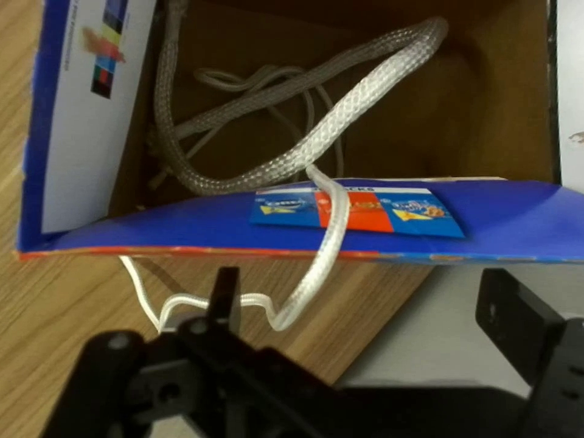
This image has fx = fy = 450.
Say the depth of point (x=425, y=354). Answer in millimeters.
Point (x=425, y=354) sits about 376 mm away.
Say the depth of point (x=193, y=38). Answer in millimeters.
Point (x=193, y=38) sits about 352 mm away.
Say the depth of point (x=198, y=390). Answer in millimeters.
Point (x=198, y=390) sits about 115 mm away.
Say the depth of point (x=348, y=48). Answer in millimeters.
Point (x=348, y=48) sits about 372 mm away.
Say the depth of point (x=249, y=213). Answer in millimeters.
Point (x=249, y=213) sits about 174 mm away.
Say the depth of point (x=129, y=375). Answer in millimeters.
Point (x=129, y=375) sits about 96 mm away.
